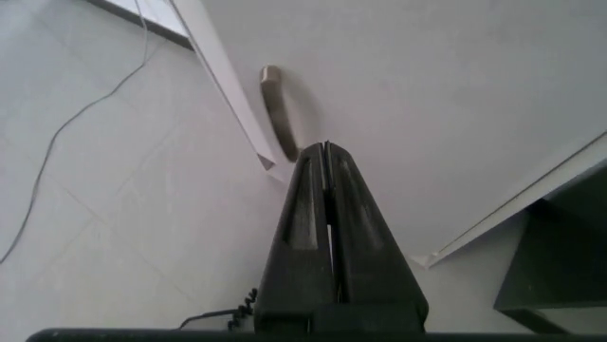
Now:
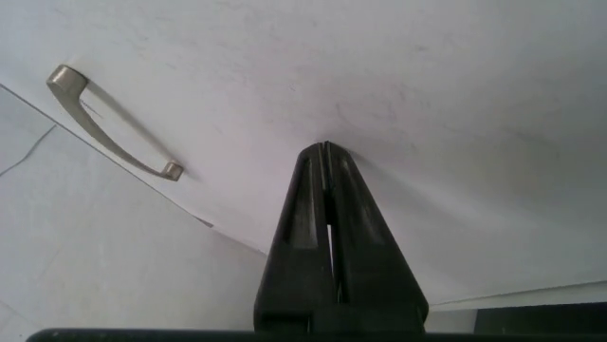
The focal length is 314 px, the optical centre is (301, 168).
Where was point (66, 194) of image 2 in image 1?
[145, 126]
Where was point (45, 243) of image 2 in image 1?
[123, 165]
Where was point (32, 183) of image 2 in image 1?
[117, 114]
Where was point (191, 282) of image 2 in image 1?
[244, 214]
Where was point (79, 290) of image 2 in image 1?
[148, 207]
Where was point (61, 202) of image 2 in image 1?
[139, 133]
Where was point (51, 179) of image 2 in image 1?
[133, 112]
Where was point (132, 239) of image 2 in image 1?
[197, 171]
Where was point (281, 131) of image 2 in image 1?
out of view
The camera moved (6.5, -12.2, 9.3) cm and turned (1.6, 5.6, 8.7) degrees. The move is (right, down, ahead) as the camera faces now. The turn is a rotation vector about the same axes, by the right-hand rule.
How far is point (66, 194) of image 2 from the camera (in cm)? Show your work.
Match in image 1: (145, 126)
Lens distortion: small
Corrected for the turn = (145, 126) rotated by (-1.6, -5.6, -8.7) degrees = (101, 160)
Parallax in x = 101 - 66 = 35 px
Pixels from centre = 101 - 301 = -200 px
Depth = (focal length * move right - pixels from centre * move ahead) / parallax = (314 * 6.5 - (-200) * 9.3) / 35 = (2041 - (-1860)) / 35 = 3901 / 35 = 111.5 cm
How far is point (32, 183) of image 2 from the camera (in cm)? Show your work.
Match in image 1: (117, 114)
Lens distortion: small
Corrected for the turn = (117, 114) rotated by (-1.6, -5.6, -8.7) degrees = (68, 152)
Parallax in x = 68 - 32 = 36 px
Pixels from centre = 68 - 301 = -233 px
Depth = (focal length * move right - pixels from centre * move ahead) / parallax = (314 * 6.5 - (-233) * 9.3) / 36 = (2041 - (-2166.9)) / 36 = 4207.9 / 36 = 116.9 cm
